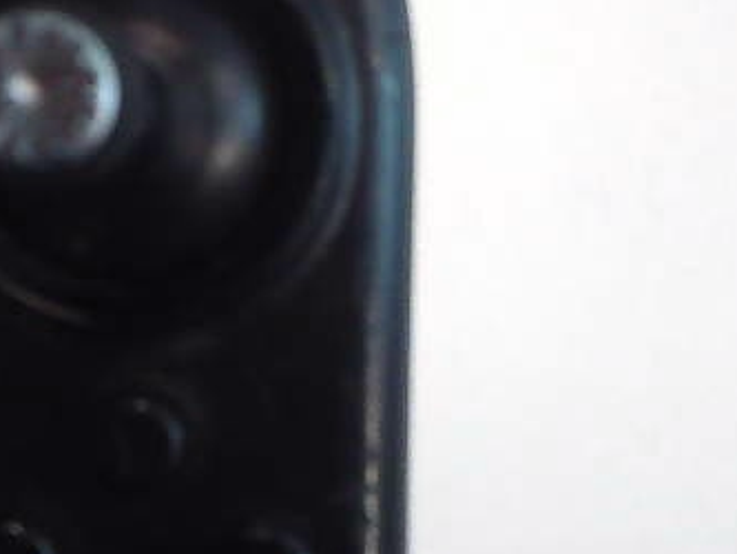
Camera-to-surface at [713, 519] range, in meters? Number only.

0.123

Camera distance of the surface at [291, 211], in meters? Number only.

0.077

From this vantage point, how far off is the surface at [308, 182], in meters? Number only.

0.077

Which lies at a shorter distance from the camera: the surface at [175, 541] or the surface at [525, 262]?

surface at [175, 541]

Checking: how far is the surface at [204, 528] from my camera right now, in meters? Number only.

0.079

